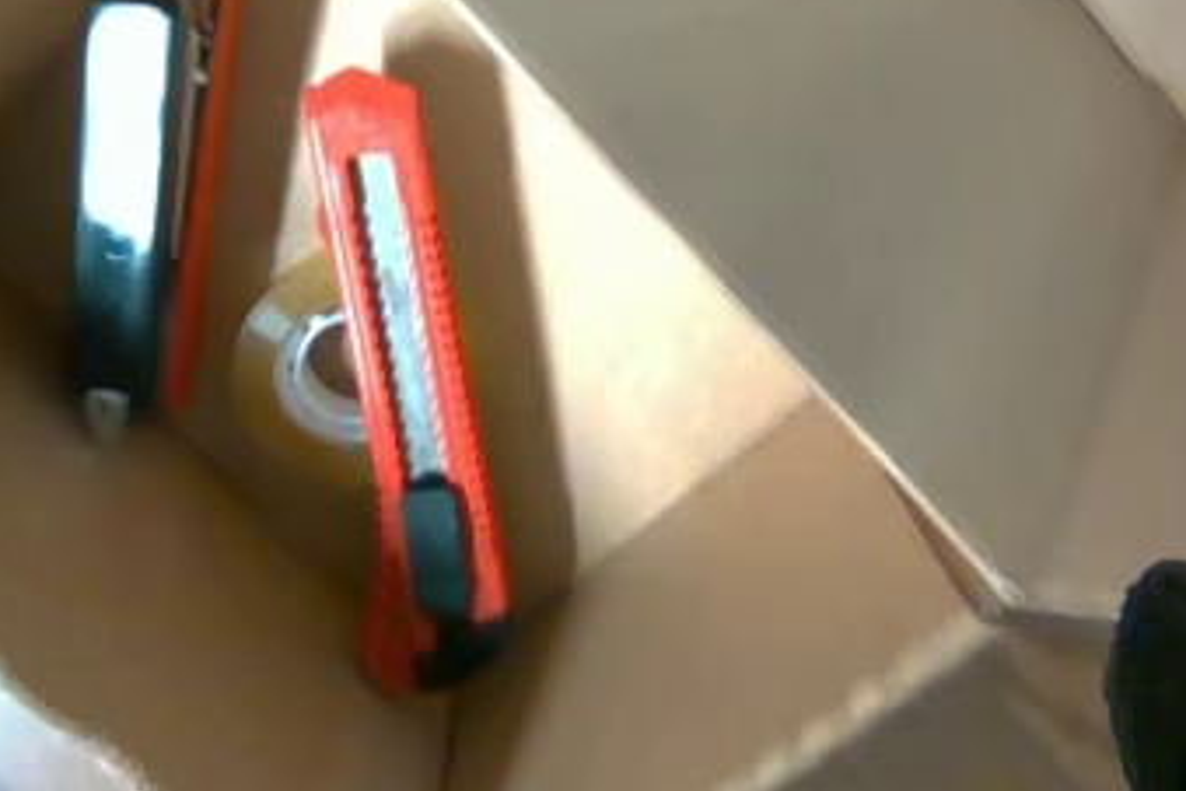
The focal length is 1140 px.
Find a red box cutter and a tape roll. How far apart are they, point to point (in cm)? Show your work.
Red box cutter: at (435, 628), depth ≈ 27.5 cm
Tape roll: at (288, 379), depth ≈ 27.2 cm
Difference in the image plane ≈ 7.0 cm
Depth difference = 27.5 - 27.2 = 0.3 cm
Straight-line distance = √(difference in the image plane² + depth difference²) = √(7.0² + 0.3²) = 7.0 cm
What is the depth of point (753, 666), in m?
0.213
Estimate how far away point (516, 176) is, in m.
0.267
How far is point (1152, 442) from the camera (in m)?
0.195
